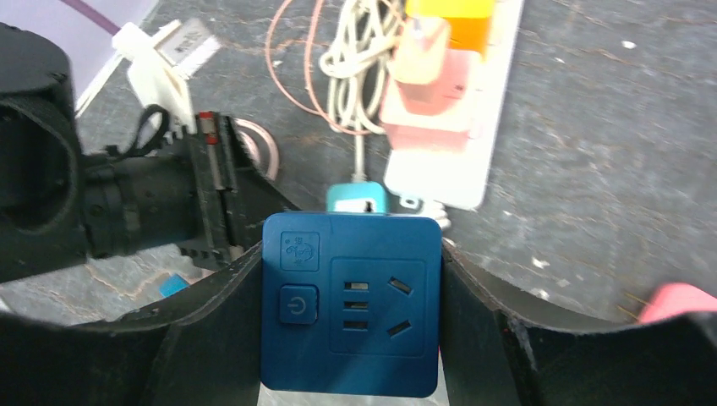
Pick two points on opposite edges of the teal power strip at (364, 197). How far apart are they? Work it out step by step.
Real size ≈ 5.0 cm
Opposite edges: (327, 197), (387, 197)
Size in the image = 387 − 327 = 60 px
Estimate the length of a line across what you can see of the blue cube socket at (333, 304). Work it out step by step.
Real size ≈ 5.6 cm
Opposite edges: (263, 302), (438, 307)
Size in the image = √((438 − 263)² + (307 − 302)²) = 175 px
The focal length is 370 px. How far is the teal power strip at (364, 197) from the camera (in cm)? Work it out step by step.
Distance from the camera = focal length × real size / size in the image = 370 × 5.0 / 60 = 30.8 cm
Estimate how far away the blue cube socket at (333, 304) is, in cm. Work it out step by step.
Distance from the camera = focal length × real size / size in the image = 370 × 5.6 / 175 = 11.8 cm
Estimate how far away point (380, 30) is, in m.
0.33
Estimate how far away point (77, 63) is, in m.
0.45
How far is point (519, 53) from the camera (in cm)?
32.7
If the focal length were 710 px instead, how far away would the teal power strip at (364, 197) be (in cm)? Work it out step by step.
Distance from the camera = focal length × real size / size in the image = 710 × 5.0 / 60 = 59.2 cm
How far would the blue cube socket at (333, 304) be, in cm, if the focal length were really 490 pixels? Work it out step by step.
Distance from the camera = focal length × real size / size in the image = 490 × 5.6 / 175 = 15.7 cm
